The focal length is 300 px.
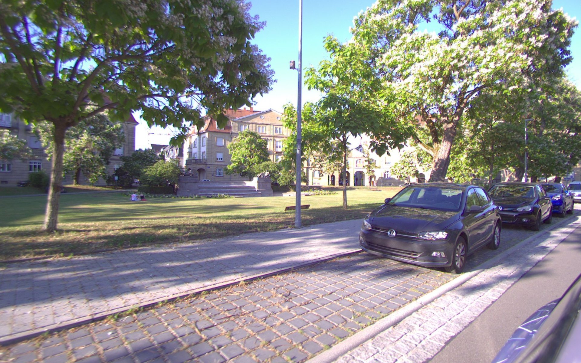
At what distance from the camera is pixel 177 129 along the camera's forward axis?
740 cm

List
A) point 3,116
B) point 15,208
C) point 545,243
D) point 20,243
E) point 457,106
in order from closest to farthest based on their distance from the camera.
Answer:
point 20,243 < point 3,116 < point 545,243 < point 457,106 < point 15,208

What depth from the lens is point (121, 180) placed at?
48.8 metres

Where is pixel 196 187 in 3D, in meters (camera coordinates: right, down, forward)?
(-14.55, 1.50, 48.44)

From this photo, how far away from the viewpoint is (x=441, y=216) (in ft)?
16.4

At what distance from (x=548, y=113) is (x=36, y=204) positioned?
48540 millimetres

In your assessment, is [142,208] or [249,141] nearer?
[142,208]

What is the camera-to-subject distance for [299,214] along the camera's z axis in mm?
10058

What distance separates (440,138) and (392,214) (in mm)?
19344

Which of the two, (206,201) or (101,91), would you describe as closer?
(101,91)

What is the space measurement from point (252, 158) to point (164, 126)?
57.1 metres

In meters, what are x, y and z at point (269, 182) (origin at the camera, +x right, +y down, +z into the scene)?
(-3.28, 0.88, 57.59)

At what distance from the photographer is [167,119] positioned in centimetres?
725

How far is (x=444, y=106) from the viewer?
61.8ft

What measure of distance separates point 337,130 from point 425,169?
6547cm

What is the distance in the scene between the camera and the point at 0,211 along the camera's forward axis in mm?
18523

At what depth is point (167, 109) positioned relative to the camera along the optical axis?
716 centimetres

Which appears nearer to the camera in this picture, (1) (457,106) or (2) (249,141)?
(1) (457,106)

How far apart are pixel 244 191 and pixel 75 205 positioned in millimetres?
30803

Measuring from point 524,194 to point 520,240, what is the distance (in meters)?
3.19

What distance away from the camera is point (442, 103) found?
15.4m

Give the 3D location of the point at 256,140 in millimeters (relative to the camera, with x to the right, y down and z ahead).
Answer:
(-6485, -7730, 64758)

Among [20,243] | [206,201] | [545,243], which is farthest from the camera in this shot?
[206,201]
